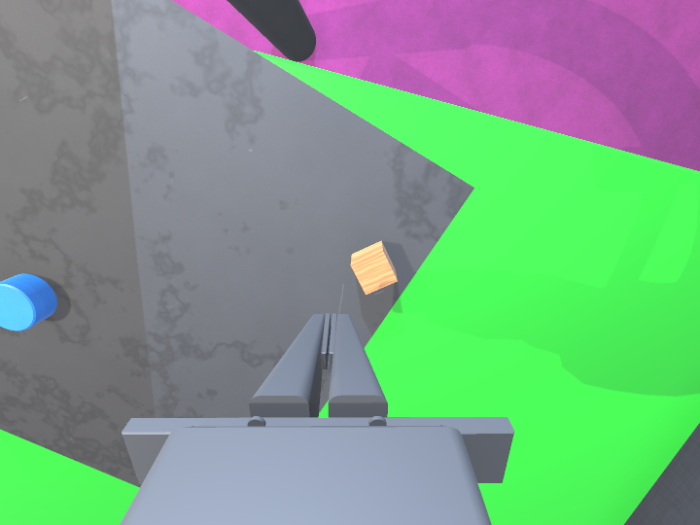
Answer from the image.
distance camera the block seen at x=373, y=267
Report lengths in meters.
=> Roughly 0.225 m
Checking: how far is the cylinder seen at x=25, y=301 from my camera right now? Report lengths in meters.
=> Roughly 0.245 m
Which one is more distant from the lens: pixel x=383, y=19 or pixel x=305, y=291?
=> Pixel x=383, y=19
